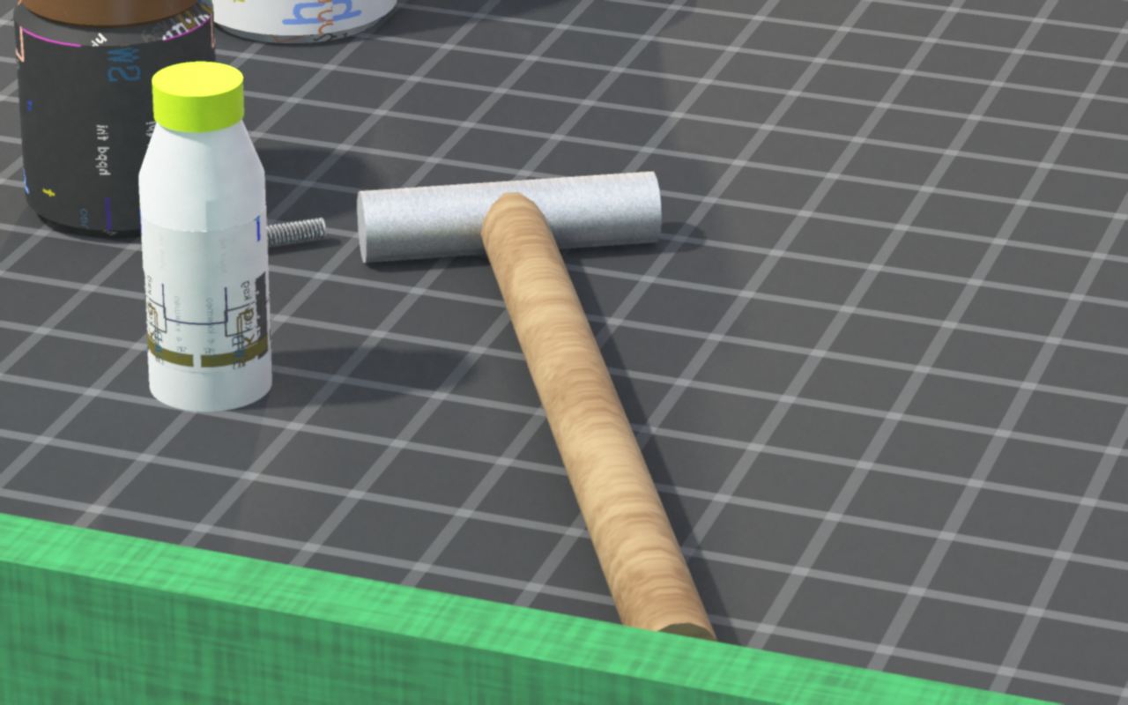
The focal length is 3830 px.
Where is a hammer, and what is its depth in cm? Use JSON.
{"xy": [562, 353], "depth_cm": 129.2}
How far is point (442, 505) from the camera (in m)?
1.248
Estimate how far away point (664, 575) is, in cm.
115.6
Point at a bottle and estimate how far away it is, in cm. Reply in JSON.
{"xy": [204, 244], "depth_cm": 128.0}
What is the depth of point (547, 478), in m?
1.265
